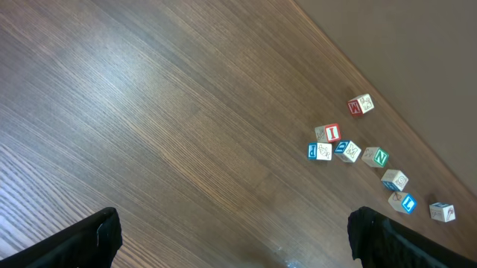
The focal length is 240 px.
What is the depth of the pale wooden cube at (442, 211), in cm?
48.0
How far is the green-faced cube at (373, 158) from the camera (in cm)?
48.0
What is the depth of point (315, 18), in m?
0.479
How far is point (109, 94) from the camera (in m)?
0.373
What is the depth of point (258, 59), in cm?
44.4
